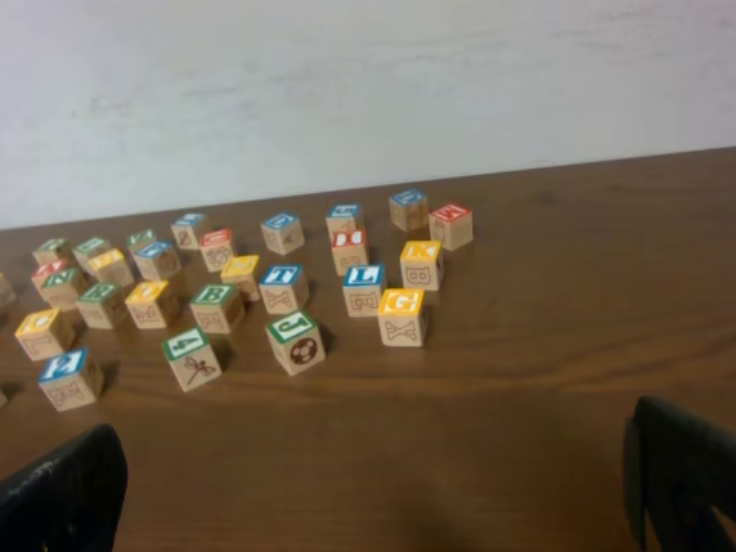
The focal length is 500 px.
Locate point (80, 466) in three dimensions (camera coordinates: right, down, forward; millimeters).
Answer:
(-47, 31, 80)

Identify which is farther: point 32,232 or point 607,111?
point 32,232

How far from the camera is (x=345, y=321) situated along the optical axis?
397 mm

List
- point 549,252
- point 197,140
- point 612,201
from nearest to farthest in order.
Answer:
point 549,252, point 612,201, point 197,140

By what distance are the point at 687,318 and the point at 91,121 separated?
65.8 cm

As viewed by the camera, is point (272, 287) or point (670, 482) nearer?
point (670, 482)

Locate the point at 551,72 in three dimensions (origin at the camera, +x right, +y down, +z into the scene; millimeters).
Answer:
(191, -212, 517)

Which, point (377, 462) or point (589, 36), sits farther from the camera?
point (589, 36)

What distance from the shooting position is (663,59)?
0.50m

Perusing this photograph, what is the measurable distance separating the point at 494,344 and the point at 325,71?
1.178ft

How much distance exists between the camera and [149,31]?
0.54 m

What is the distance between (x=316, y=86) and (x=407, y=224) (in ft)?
0.64

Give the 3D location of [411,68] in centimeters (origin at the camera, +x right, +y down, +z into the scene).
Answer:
(4.7, -22.2, 53.0)

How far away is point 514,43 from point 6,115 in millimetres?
615

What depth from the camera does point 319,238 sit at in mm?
520

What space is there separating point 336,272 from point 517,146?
0.874 feet

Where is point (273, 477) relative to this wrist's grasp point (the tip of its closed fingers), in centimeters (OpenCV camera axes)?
(-5.3, 8.2, 19.1)

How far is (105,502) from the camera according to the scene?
8.7 cm

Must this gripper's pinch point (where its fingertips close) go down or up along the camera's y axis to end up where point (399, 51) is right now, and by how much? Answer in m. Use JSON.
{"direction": "up", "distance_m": 0.271}

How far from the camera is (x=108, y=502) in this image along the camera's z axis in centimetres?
8.8

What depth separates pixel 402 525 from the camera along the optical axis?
9.85 inches

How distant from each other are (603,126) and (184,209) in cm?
51.8

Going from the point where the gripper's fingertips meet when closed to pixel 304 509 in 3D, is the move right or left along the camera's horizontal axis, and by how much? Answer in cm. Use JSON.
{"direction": "left", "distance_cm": 3.3}

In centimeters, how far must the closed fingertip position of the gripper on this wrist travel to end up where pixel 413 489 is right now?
19.0

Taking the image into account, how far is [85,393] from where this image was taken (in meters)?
0.36

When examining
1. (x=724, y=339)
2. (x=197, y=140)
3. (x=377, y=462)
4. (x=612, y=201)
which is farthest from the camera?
(x=197, y=140)

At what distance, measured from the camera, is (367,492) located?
268mm
